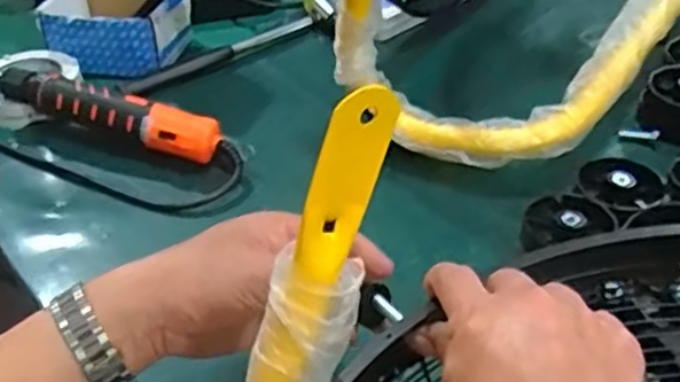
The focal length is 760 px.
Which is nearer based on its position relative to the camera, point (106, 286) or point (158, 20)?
point (106, 286)

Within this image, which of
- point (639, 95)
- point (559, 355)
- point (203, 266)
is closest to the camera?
point (559, 355)

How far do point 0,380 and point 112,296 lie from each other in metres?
0.068

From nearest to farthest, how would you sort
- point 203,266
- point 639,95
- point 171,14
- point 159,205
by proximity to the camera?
point 203,266 < point 159,205 < point 639,95 < point 171,14

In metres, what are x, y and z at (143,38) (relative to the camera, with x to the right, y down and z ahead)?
(-0.211, -0.164, 0.803)

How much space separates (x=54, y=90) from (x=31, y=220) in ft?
0.475

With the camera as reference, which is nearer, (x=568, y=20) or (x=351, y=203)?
(x=351, y=203)

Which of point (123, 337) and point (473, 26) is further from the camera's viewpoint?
point (473, 26)

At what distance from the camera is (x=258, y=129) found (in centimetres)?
76.2

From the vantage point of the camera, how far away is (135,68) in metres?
0.834

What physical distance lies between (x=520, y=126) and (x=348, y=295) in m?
0.357

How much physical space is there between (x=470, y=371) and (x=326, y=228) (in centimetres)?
8.2

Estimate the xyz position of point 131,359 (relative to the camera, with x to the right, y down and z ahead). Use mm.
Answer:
(-114, 92, 413)

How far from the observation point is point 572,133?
63.5cm

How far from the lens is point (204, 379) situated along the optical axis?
51.0 cm

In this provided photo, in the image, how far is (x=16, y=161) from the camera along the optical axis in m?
0.714

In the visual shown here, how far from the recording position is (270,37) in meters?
0.868

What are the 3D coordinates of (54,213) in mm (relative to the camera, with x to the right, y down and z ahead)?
(-251, 20, 658)

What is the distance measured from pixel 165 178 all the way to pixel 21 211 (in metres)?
0.130

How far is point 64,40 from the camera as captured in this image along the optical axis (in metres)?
0.823

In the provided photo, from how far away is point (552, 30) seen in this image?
2.907 ft

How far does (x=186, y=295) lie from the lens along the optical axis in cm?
40.3
